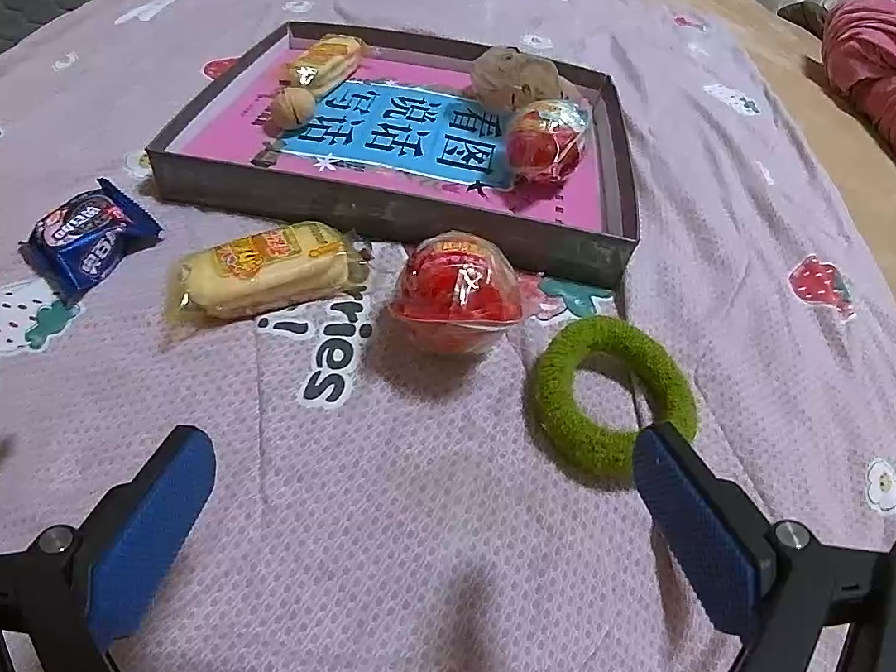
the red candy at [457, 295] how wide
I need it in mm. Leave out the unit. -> 49
